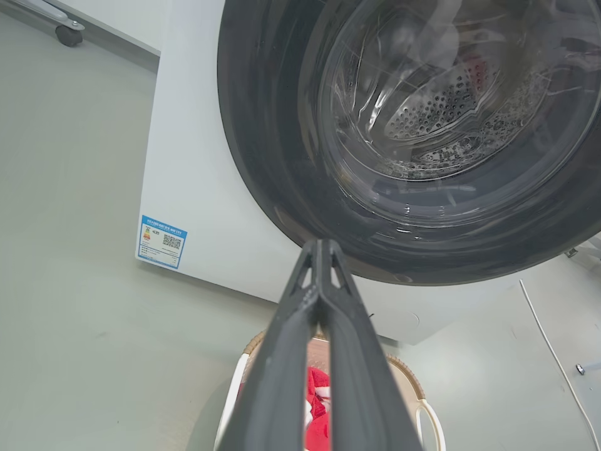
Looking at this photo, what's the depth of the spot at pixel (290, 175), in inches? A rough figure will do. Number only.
16
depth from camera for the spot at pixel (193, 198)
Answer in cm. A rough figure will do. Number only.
45
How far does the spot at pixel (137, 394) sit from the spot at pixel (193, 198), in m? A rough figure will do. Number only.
0.28
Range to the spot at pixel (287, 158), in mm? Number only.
382
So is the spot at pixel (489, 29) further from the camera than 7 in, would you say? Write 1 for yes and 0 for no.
1
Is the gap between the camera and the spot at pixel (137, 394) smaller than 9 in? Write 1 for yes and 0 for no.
0
